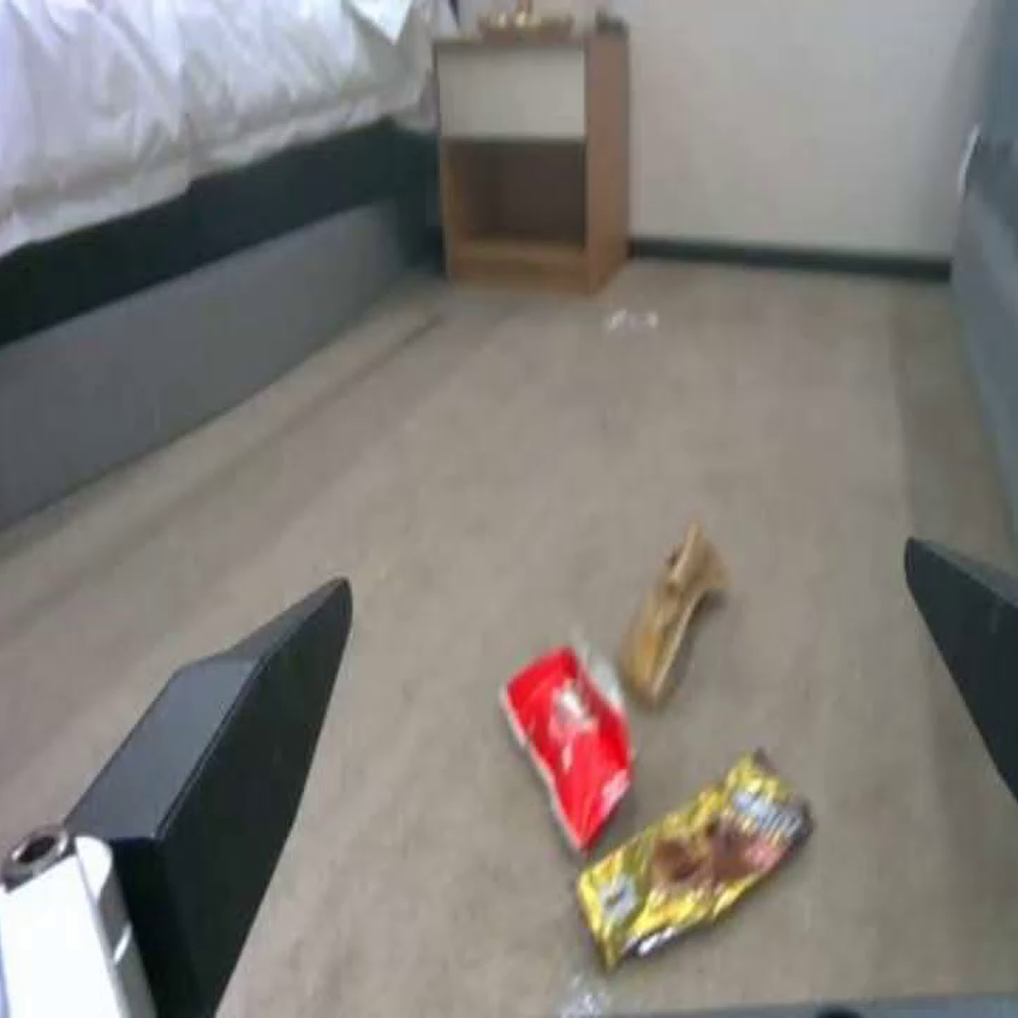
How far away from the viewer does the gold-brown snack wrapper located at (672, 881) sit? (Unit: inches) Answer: ~20.5 in
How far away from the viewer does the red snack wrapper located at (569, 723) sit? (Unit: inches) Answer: ~23.5 in
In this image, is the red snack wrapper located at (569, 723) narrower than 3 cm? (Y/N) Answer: N
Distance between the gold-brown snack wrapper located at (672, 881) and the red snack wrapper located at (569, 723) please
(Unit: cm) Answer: ~13.1 cm
